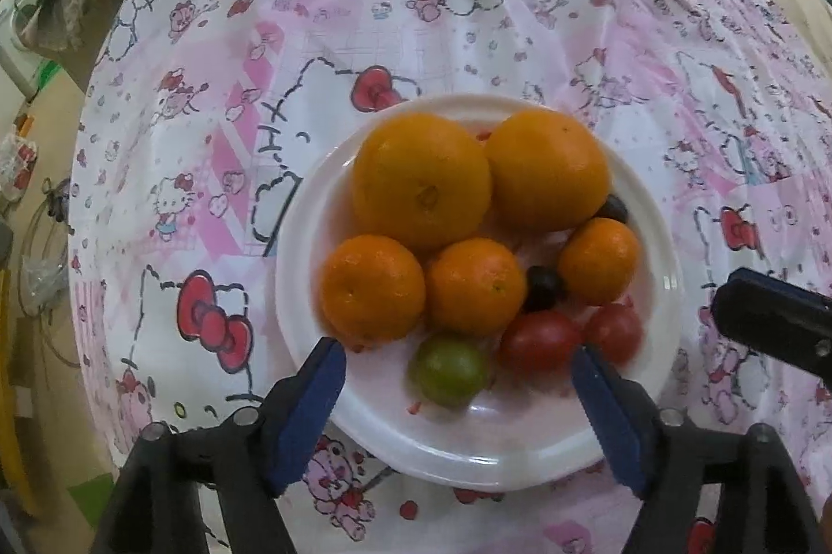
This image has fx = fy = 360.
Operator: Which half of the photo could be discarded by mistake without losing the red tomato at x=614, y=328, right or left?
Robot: left
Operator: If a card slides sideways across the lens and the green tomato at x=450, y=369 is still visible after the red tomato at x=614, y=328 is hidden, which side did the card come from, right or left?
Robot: right
